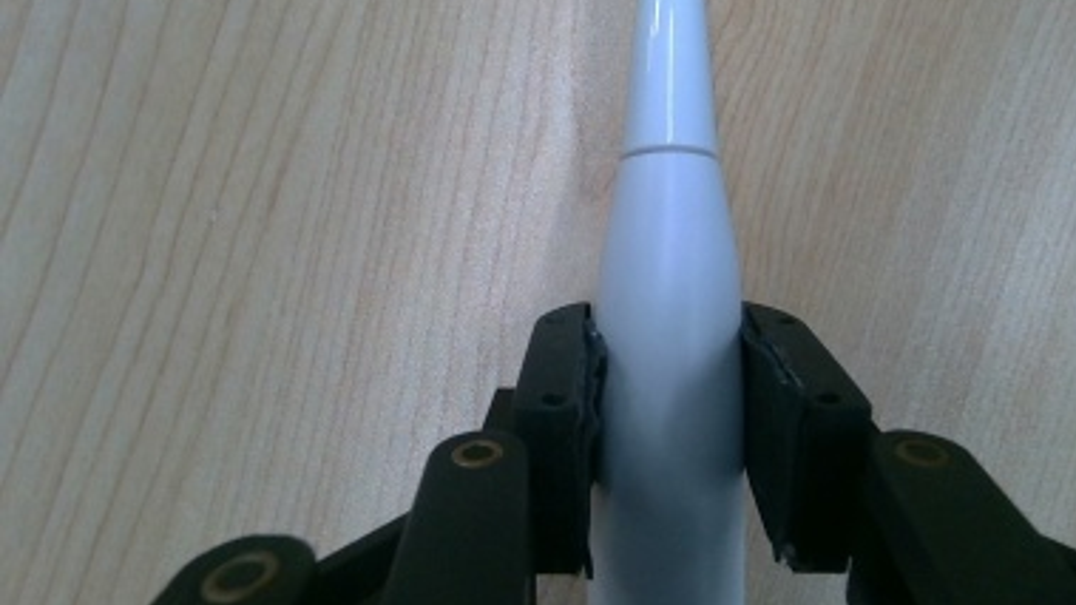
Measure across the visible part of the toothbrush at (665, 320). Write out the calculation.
Physical size ≈ 2.1 cm
Edges: (594, 319), (739, 322)
Size in pixels = √((739 − 594)² + (322 − 319)²) = 145 px
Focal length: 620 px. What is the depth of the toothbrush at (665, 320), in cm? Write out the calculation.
Depth = focal length × physical size ÷ size in pixels = 620 × 2.1 ÷ 145 = 9.0 cm
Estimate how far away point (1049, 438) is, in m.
0.112
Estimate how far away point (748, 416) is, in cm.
9.0
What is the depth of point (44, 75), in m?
0.113
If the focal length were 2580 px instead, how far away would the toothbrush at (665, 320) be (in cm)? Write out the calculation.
Depth = focal length × physical size ÷ size in pixels = 2580 × 2.1 ÷ 145 = 37.4 cm
